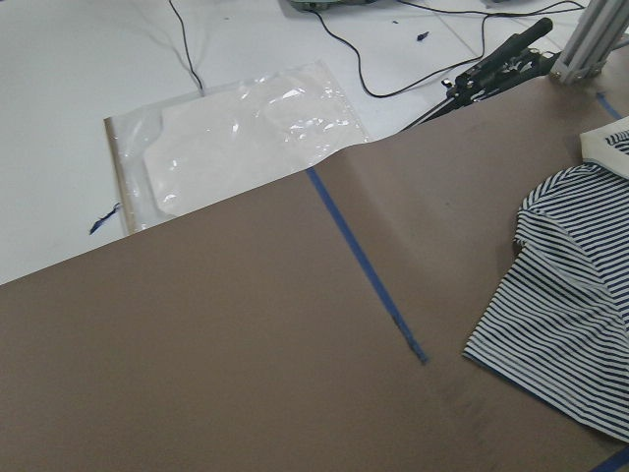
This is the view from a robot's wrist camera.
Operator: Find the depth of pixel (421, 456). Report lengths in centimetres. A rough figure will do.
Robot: About 39 cm.
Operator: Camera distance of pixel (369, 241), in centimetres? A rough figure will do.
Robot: About 50 cm.
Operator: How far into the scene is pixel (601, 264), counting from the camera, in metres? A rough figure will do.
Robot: About 0.49 m.
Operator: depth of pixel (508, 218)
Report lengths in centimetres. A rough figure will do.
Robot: About 52 cm.
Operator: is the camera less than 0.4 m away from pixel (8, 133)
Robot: No.
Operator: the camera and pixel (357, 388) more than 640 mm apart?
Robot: No.
